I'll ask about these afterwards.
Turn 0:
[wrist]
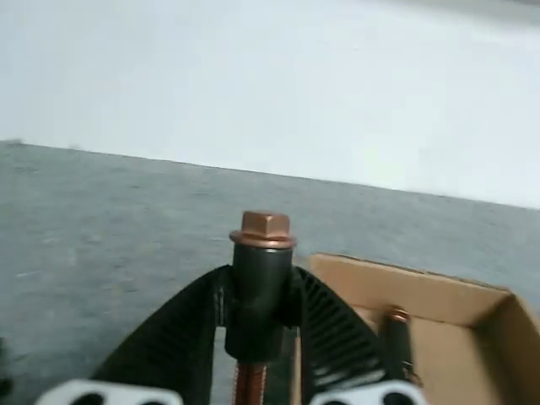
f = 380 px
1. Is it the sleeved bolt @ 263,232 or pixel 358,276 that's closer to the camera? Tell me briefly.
It looks like the sleeved bolt @ 263,232 is nearer.
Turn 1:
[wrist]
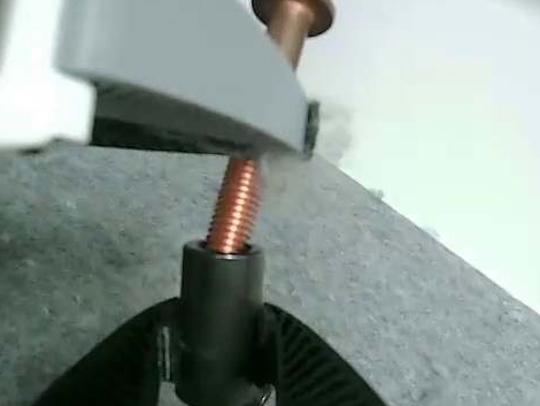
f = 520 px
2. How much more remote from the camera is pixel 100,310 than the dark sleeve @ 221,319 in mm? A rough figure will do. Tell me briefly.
By about 148 millimetres.
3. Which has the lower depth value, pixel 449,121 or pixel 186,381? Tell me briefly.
Pixel 186,381 is nearer.
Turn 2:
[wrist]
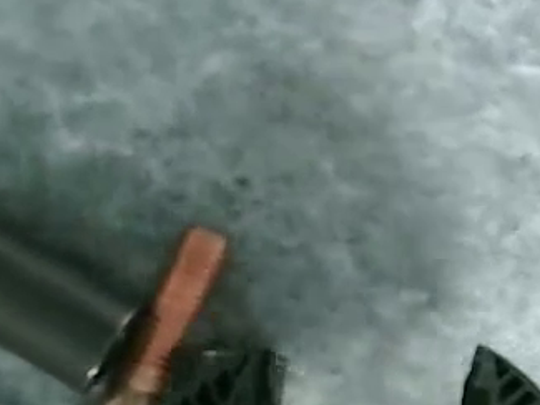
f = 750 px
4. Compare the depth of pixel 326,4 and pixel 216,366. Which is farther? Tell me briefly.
I'd go with pixel 326,4.
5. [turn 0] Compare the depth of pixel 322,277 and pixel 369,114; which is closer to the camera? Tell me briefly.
Pixel 322,277 is closest.
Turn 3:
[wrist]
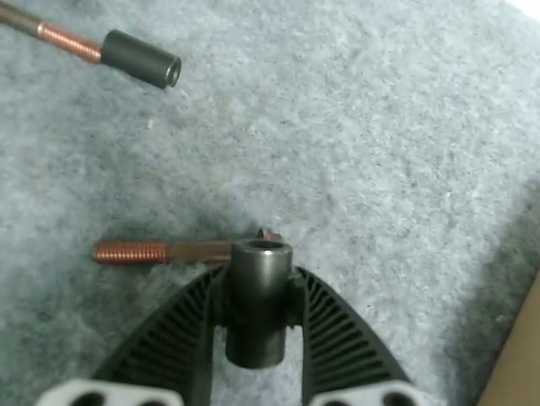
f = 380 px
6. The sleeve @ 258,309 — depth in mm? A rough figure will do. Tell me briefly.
I'd estimate 115 millimetres.
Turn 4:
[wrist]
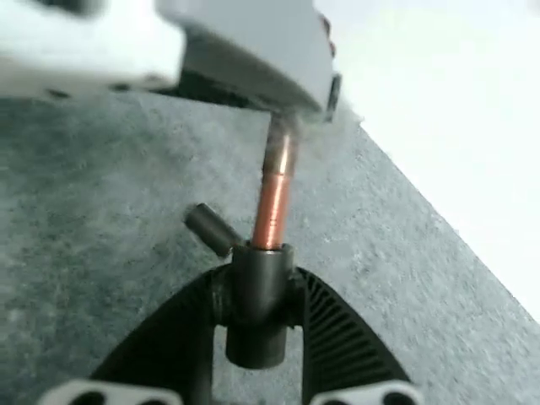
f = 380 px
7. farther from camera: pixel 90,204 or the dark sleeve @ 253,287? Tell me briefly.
Pixel 90,204 is more distant.
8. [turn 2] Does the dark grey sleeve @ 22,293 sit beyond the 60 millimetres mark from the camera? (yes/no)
Yes
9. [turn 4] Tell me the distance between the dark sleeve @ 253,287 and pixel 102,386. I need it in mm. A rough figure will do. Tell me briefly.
Approximately 50 millimetres.
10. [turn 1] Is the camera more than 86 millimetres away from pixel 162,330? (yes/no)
Yes
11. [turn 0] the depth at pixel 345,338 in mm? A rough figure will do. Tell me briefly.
Its depth is about 91 millimetres.
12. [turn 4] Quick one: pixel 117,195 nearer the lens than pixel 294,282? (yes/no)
No
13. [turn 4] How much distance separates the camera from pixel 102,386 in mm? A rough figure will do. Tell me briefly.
71 millimetres, roughly.
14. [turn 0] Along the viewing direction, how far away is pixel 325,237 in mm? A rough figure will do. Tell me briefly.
I'd estimate 360 millimetres.
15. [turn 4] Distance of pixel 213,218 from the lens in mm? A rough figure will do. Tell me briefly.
230 millimetres.
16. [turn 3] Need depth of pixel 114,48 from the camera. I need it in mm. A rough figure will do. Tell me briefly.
Depth: 181 millimetres.
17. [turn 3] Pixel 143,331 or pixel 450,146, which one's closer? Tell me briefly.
Should be pixel 143,331.
